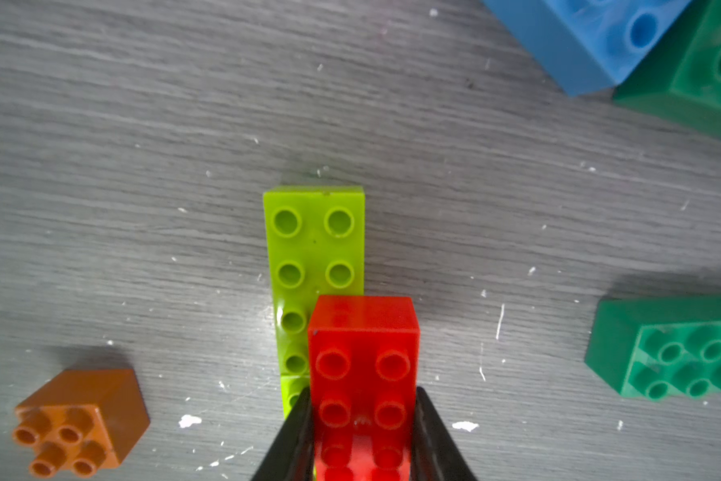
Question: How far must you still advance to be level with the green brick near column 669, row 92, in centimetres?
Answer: 2.6

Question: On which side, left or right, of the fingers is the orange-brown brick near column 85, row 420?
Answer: left

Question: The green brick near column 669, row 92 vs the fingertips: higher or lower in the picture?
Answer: higher

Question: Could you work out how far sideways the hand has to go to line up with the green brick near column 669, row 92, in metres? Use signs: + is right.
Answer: +0.087

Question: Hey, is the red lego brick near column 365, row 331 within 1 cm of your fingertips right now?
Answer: no

